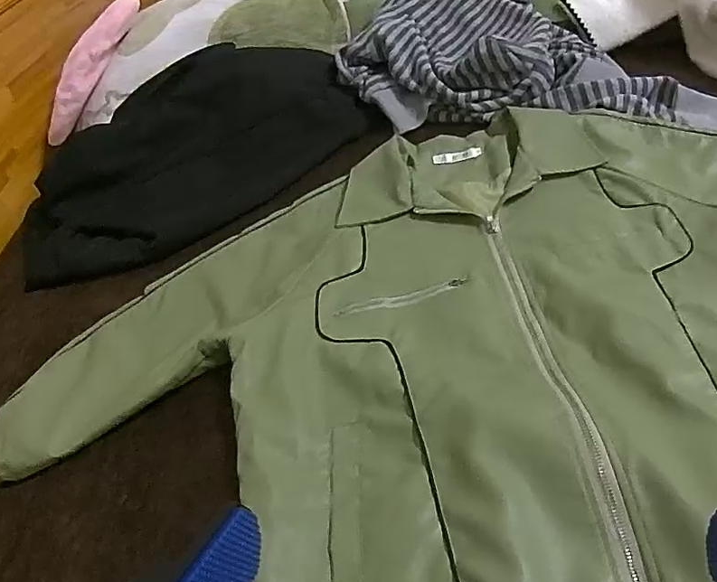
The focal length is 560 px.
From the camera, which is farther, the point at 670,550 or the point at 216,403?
the point at 216,403

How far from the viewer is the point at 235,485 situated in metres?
0.443

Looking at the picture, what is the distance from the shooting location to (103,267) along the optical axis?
740mm

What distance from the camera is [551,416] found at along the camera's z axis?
1.241 feet

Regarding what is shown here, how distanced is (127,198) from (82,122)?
0.323 m

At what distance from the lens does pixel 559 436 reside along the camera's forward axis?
36.4cm

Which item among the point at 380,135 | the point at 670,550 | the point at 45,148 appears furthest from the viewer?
the point at 45,148

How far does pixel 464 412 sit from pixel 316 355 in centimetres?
15.9

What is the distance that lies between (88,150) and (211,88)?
0.220 metres

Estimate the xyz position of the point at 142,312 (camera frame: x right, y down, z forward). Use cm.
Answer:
(-26.0, 1.9, 63.1)

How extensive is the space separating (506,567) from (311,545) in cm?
14.3

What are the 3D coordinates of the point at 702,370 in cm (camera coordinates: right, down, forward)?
(27.1, 5.9, 37.9)

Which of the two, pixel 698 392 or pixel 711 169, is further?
pixel 711 169

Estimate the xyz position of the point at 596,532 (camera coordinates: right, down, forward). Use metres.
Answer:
(0.152, 0.158, 0.315)

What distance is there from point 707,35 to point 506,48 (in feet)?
1.194

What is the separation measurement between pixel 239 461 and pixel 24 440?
0.966 ft

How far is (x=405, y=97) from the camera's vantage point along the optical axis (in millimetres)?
778

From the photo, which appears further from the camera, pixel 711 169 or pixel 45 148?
pixel 45 148

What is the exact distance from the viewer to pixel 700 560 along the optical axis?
0.271m

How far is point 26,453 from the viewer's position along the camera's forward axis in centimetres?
51.0

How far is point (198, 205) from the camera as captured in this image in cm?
74.2

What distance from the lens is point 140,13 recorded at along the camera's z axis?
0.980 metres

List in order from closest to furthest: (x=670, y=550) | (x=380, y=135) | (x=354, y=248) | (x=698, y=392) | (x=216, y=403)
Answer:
(x=670, y=550), (x=698, y=392), (x=216, y=403), (x=354, y=248), (x=380, y=135)
